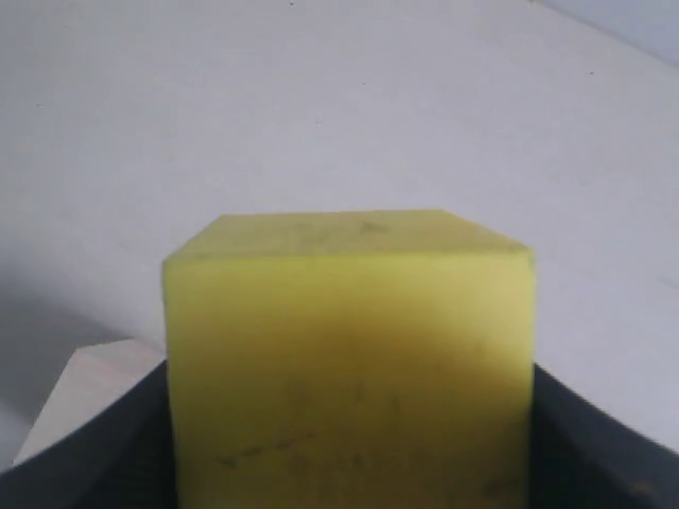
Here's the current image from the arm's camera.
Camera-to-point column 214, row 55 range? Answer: 34.7 centimetres
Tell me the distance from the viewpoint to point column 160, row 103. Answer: 34.2 centimetres
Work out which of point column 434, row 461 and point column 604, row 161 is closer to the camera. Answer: point column 434, row 461
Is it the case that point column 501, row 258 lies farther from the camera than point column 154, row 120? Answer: no
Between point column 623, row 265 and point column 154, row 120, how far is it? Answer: 31.8 centimetres
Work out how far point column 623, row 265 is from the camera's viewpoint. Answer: 34.1 centimetres
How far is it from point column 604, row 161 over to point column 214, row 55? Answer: 26.7 centimetres
